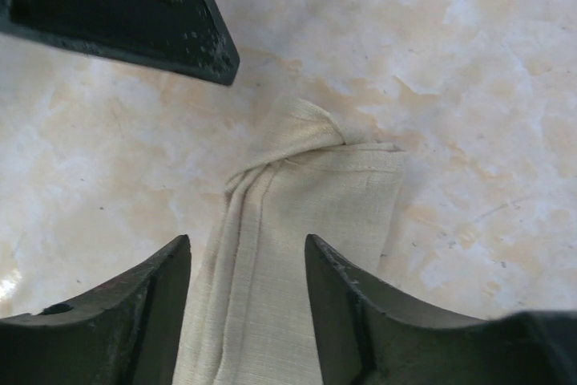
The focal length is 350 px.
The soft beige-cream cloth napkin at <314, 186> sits 5.2cm from the gripper's fingertips.
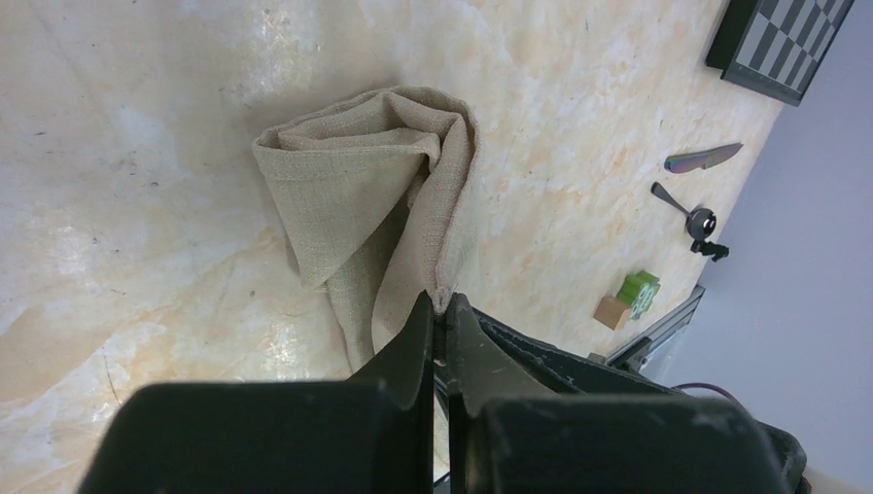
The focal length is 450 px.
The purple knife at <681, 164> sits 37.0cm from the gripper's fingertips.
